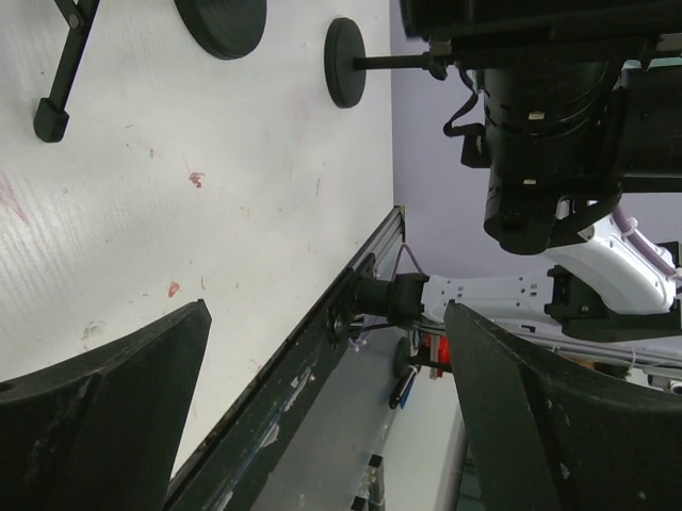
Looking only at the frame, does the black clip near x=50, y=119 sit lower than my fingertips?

no

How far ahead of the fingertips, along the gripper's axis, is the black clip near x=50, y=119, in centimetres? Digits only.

11.8

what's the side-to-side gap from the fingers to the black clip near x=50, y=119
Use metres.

left by 0.151

